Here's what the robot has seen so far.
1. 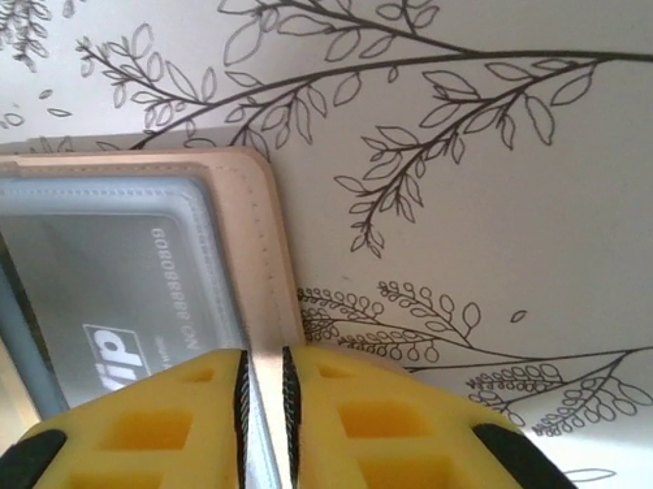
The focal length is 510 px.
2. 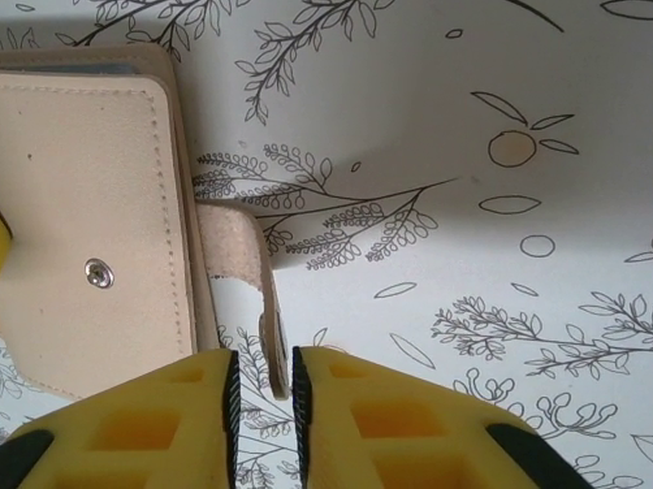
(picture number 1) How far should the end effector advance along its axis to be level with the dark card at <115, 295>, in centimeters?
The gripper's remaining advance to be level with the dark card at <115, 295> is 1.7cm.
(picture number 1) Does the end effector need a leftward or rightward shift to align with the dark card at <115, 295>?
The dark card at <115, 295> lies to the gripper's left.
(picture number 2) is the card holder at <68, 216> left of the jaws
yes
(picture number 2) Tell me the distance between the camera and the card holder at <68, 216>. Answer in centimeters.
The distance between the lens and the card holder at <68, 216> is 12.7cm.
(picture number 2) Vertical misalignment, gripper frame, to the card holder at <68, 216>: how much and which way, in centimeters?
Measured in the wrist cam image, the card holder at <68, 216>'s vertical distance from the end effector's aim line is 0.9cm up.
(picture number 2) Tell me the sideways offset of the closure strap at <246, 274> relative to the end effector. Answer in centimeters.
Measured sideways from the fingers, the position of the closure strap at <246, 274> is 0.4cm to the left.
